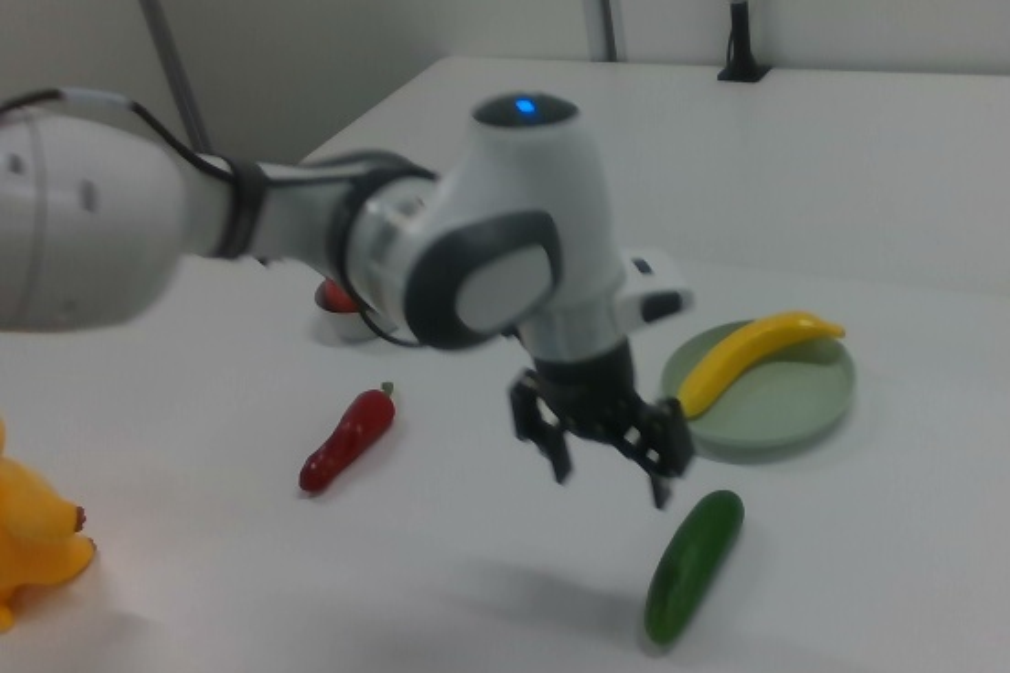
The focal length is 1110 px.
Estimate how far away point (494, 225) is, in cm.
67.5
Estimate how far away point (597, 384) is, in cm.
79.8
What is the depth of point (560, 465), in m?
0.92
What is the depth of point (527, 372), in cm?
88.3
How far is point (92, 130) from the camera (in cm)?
53.9
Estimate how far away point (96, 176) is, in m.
0.52
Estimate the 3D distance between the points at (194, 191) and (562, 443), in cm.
38.4
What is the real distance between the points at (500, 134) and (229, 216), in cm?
17.4
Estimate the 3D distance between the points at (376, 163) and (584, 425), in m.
0.26
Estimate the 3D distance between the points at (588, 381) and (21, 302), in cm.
38.8
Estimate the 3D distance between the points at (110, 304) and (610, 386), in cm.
36.9
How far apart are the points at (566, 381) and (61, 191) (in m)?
0.38
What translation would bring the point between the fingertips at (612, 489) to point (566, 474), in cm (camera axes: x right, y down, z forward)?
-3.8, -0.9, 2.0
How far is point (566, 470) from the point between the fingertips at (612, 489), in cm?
4.4
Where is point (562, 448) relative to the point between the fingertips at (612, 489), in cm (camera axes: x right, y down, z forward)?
-4.0, -3.2, 0.8
